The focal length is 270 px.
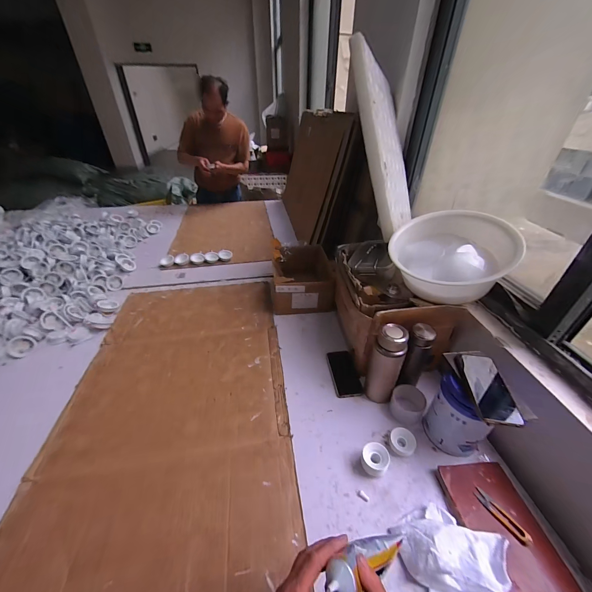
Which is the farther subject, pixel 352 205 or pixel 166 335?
pixel 352 205

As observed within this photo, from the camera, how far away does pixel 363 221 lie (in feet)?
3.844

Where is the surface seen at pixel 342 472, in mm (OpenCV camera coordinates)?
(106, 402, 609)

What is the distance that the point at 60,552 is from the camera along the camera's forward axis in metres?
0.493

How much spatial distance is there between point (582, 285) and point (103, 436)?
1090 millimetres

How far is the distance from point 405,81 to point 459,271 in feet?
2.433

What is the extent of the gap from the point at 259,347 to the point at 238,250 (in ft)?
2.429

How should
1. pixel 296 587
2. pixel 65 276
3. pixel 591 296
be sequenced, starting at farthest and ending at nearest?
pixel 65 276
pixel 591 296
pixel 296 587

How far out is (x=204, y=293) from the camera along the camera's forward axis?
3.813ft

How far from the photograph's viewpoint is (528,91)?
3.184 ft

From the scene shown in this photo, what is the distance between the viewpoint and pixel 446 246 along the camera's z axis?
70.7cm

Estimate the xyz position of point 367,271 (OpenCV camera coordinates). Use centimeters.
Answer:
(19.7, -6.7, 73.8)

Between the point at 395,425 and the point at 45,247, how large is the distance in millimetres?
1665

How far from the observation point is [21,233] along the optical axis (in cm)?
138.5

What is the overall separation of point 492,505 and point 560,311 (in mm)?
415

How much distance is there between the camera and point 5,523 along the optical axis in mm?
529

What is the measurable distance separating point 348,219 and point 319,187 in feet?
1.169

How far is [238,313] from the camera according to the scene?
1057 mm

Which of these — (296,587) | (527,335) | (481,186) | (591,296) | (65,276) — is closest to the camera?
(296,587)

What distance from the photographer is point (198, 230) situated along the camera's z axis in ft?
5.550

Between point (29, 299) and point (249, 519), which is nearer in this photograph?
point (249, 519)

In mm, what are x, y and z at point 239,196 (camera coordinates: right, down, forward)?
(-460, -809, 2186)

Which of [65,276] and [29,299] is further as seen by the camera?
[65,276]
